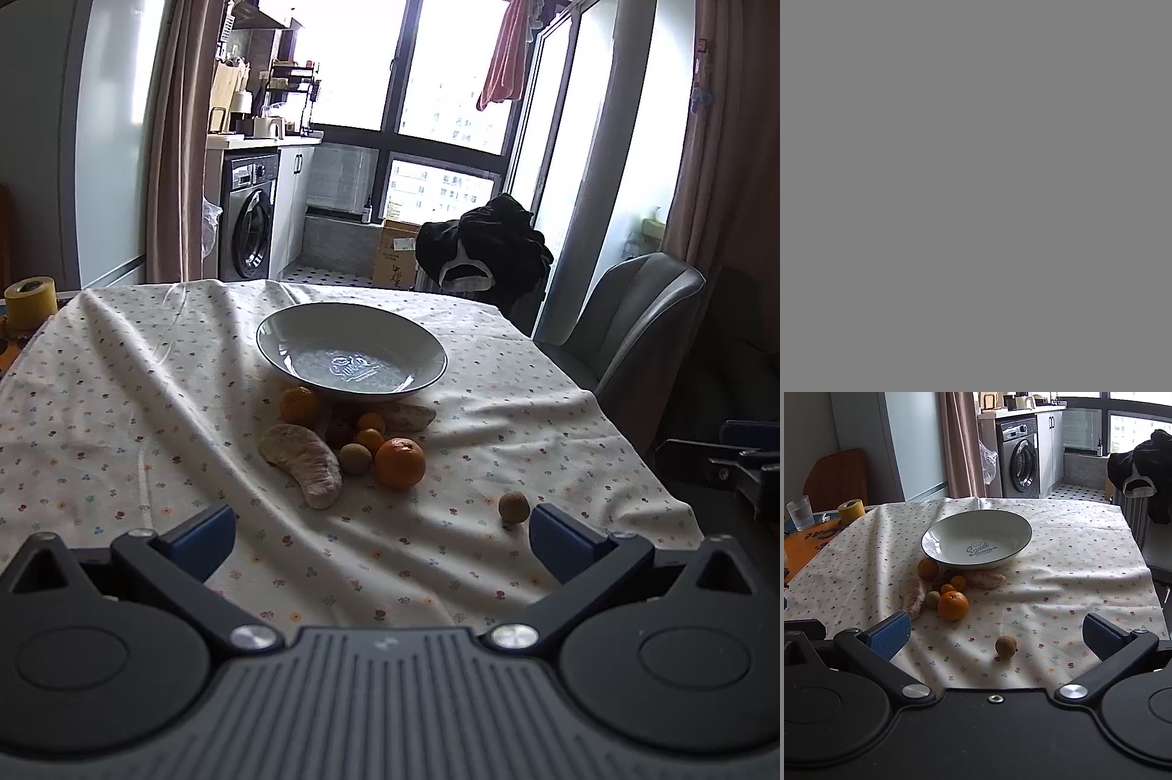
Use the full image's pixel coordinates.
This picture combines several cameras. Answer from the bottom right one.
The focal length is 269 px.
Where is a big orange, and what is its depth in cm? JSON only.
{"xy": [953, 605], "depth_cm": 35.4}
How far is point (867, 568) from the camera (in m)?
0.494
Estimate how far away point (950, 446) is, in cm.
140.4
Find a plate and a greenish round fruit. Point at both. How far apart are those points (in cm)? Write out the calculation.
Plate: at (977, 542), depth ≈ 53.3 cm
Greenish round fruit: at (932, 599), depth ≈ 38.1 cm
Offset across the image ≈ 10.3 cm
Depth offset = 53.3 - 38.1 = 15.2 cm
Distance = √(offset across the image² + depth offset²) = √(10.3² + 15.2²) = 18.4 cm
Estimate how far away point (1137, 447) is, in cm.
117.6
